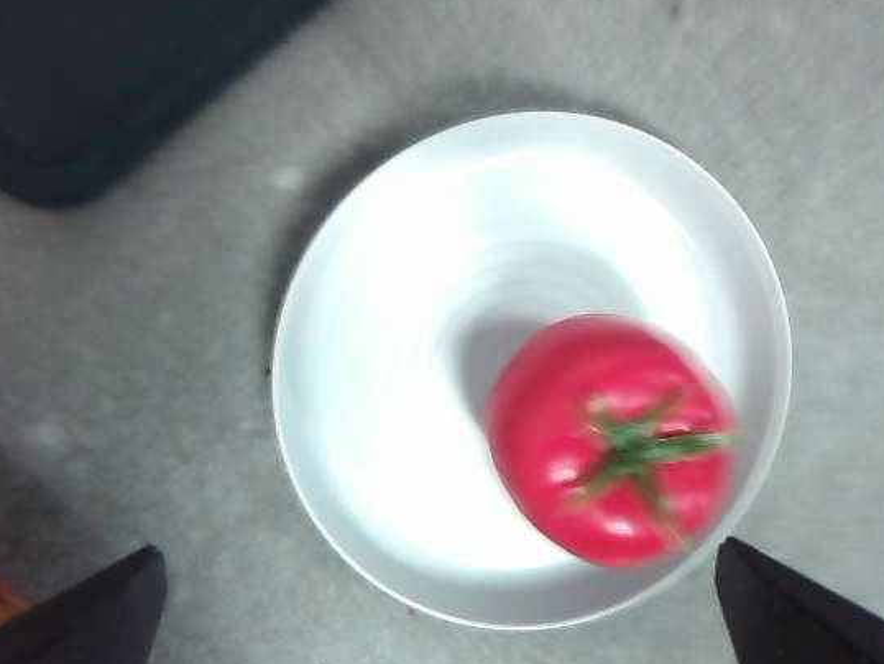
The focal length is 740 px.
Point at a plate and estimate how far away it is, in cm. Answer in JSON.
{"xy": [518, 222], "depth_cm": 27.1}
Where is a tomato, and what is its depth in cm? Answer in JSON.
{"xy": [608, 424], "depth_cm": 22.4}
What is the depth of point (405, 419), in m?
0.282
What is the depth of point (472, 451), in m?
0.288
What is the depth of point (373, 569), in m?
0.282
